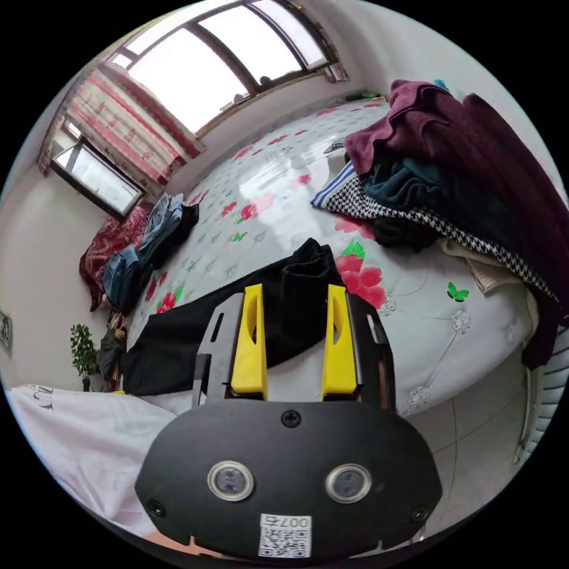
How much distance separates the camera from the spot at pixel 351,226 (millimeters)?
317

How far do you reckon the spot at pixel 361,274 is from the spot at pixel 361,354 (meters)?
0.23

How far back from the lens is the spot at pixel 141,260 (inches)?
28

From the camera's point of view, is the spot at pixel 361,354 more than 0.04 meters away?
yes

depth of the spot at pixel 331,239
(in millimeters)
327

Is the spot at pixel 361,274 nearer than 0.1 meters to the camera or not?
no

